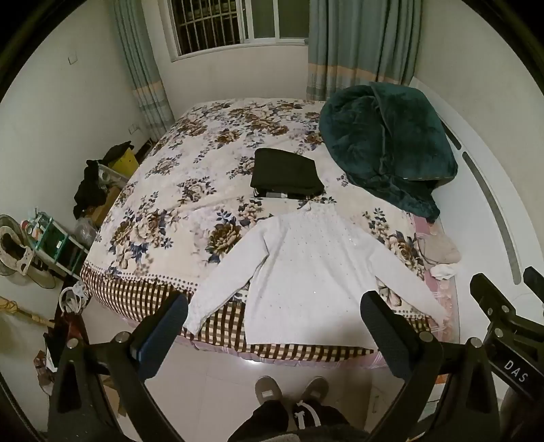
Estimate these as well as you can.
Find the depth of the dark green blanket located at <384, 143>.

About 0.918 meters.

How far does the camera sit from the floral bedspread located at <190, 190>?

About 1.002 meters.

What's the z-distance of the folded black garment located at <287, 173> from the camera?

About 0.933 meters.

What distance is the white knit sweater located at <306, 272> from the camera at?

About 0.756 meters.

So which is further, the spot at <310, 112> or the spot at <423, 171>?

The spot at <310, 112>.

From this vantage point, how far off is the spot at <119, 284>?

About 0.740 meters.

